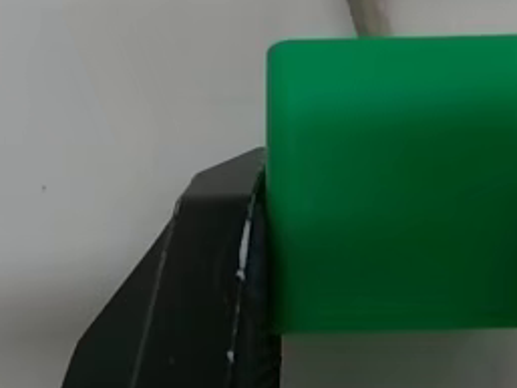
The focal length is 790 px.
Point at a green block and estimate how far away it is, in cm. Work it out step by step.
Pixel: (409, 183)
Endpoints: (407, 36), (418, 330)
Size in pixels = sqrt((418 - 407)**2 + (330 - 36)**2) = 294 px
Actual size ~ 2.9 cm
Distance = focal length * actual size / size in pixels = 790 * 2.9 / 294 = 7.8 cm
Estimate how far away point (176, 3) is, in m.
0.108
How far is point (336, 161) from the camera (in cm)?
7.8
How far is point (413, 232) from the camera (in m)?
0.076
